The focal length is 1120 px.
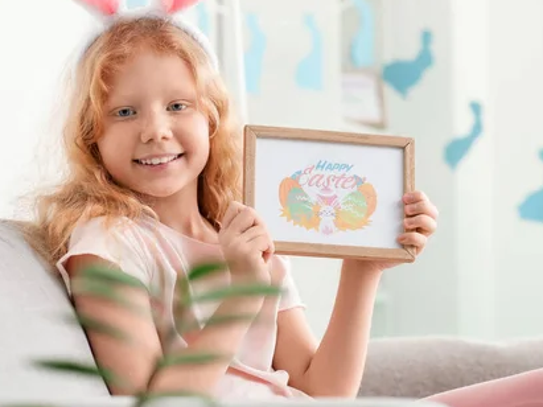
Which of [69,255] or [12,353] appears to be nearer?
[12,353]

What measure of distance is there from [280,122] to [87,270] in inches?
108

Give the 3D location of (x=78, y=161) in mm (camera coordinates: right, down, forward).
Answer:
(-247, -53, 1446)

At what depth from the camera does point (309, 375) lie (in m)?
1.47

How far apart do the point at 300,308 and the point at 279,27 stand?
1723 mm

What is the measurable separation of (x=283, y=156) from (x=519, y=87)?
8.09 feet

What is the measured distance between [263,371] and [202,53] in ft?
1.38

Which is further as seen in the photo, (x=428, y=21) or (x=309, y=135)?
(x=428, y=21)

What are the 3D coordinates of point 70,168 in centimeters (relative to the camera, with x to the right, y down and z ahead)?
(-26, -5, 148)

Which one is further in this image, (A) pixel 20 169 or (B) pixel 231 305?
(A) pixel 20 169

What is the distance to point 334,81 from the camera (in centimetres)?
325

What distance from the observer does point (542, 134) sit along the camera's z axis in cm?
357

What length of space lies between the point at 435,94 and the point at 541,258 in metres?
0.62

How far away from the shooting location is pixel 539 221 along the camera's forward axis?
3547 mm

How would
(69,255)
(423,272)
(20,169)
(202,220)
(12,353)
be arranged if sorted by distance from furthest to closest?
(423,272) > (20,169) > (202,220) > (69,255) > (12,353)

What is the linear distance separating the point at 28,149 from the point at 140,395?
67.5 inches

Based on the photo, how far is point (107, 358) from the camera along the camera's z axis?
116cm

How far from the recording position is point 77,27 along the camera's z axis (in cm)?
209

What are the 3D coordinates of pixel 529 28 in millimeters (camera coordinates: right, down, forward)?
(832, -565, 3615)

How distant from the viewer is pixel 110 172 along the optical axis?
144cm

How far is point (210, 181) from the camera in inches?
60.7

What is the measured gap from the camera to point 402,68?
356 centimetres

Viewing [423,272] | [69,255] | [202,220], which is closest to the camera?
[69,255]
